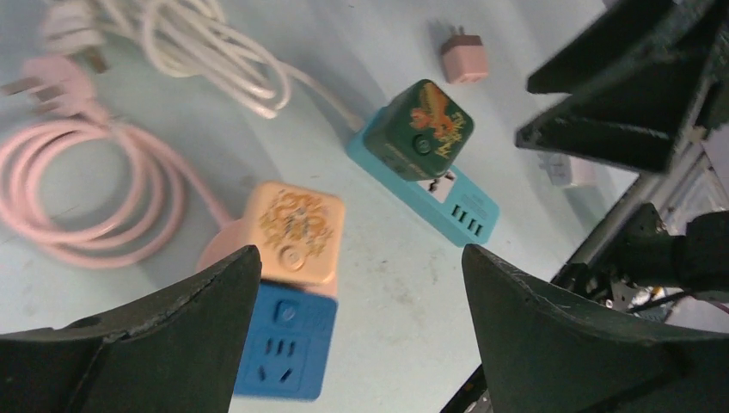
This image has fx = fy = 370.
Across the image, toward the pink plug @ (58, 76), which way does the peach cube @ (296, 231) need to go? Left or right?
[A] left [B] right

A

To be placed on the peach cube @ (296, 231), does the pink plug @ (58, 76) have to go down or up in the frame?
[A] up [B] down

B

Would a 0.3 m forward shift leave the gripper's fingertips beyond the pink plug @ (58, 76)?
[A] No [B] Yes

B

